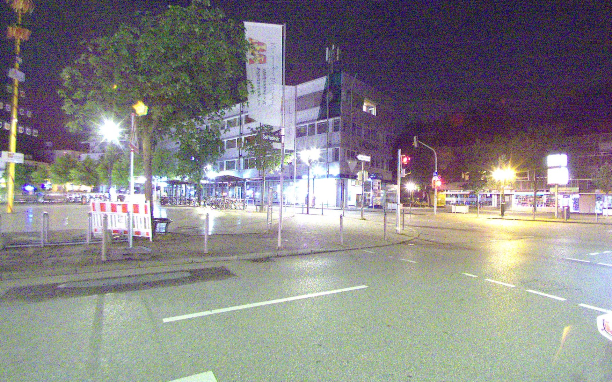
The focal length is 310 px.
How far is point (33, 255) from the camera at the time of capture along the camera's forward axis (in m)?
6.51

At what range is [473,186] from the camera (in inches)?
1712

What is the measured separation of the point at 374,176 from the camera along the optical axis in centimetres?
3766

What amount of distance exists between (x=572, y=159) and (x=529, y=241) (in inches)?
1524

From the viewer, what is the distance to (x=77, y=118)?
8.24 m

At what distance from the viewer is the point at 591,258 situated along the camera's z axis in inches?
301

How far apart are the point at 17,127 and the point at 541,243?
88.4 ft

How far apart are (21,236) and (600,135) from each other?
57.0 m

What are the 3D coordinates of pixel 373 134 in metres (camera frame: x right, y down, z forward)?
(9.21, -8.09, 44.71)

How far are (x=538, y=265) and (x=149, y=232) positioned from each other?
10082mm

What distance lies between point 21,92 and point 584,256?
2781 centimetres

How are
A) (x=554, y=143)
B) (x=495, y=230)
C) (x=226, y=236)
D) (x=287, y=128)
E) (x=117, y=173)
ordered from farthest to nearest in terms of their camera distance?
(x=117, y=173)
(x=554, y=143)
(x=287, y=128)
(x=495, y=230)
(x=226, y=236)

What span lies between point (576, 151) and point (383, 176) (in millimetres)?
22853

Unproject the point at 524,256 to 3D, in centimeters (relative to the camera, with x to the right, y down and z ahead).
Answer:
(533, 150, 773)

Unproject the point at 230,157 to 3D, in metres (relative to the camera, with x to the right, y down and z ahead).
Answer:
(-13.26, -5.88, 53.55)

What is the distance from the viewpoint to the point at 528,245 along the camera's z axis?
9.67 meters

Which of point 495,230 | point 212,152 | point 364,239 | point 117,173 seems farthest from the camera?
point 117,173

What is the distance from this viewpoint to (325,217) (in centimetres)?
1823

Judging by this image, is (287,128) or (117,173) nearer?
(287,128)

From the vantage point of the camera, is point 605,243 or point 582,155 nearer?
point 605,243

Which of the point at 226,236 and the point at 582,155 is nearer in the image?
the point at 226,236

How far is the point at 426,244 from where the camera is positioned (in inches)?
392

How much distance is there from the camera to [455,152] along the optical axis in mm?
53131
